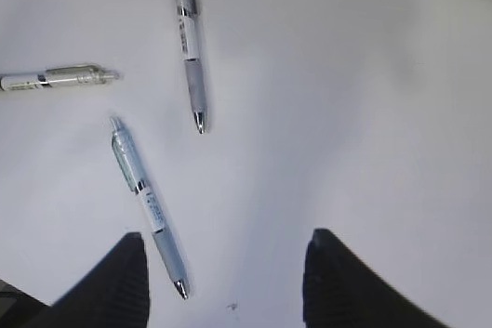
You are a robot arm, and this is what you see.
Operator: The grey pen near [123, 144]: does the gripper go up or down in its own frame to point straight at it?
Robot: down
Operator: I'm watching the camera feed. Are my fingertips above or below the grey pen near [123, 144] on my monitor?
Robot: below
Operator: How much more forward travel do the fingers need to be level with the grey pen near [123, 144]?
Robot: 22.2 cm
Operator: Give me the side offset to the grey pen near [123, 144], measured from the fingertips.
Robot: left by 7.2 cm
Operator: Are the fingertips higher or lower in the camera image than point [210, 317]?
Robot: higher
